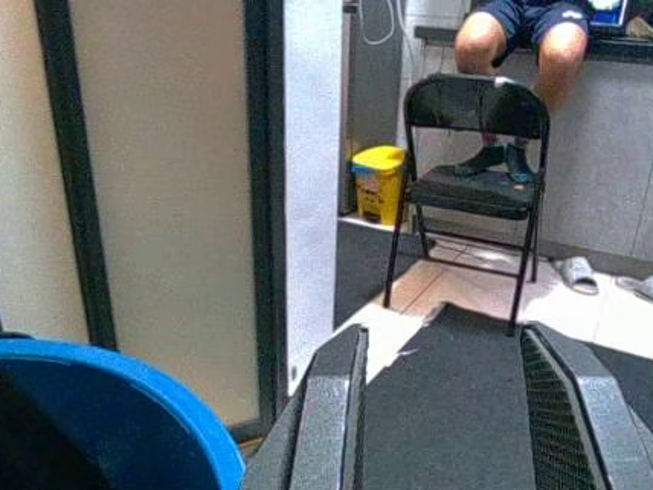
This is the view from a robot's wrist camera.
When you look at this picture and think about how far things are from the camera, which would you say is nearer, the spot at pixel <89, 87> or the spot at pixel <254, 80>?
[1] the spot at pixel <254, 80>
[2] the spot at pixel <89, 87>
[2] the spot at pixel <89, 87>
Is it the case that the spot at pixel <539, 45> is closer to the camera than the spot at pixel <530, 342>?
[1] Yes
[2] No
[2] No
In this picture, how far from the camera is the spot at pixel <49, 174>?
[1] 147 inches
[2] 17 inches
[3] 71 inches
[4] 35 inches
[4] 35 inches
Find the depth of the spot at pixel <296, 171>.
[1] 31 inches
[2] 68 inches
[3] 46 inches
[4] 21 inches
[3] 46 inches
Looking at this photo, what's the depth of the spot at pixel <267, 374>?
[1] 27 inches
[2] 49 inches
[2] 49 inches
